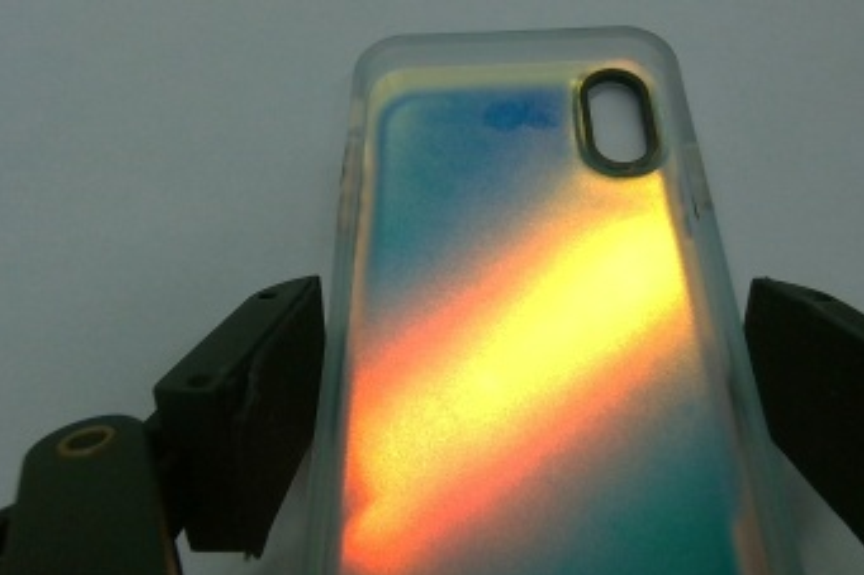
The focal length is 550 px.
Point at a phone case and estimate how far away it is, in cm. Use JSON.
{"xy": [540, 474], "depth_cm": 8.0}
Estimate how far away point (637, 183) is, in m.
0.103
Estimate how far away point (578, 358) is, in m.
0.088
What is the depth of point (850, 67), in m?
0.140
